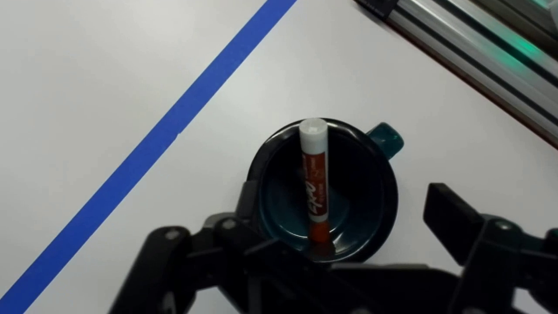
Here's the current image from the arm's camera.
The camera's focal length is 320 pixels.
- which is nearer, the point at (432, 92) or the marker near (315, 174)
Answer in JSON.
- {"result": "marker near (315, 174)"}
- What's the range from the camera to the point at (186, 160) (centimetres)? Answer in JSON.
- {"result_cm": 30.4}
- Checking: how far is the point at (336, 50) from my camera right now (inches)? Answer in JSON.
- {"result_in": 12.9}
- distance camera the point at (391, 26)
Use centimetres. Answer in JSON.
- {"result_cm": 33.4}
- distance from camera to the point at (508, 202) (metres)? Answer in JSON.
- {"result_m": 0.313}
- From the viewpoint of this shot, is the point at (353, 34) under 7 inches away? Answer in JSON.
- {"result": false}
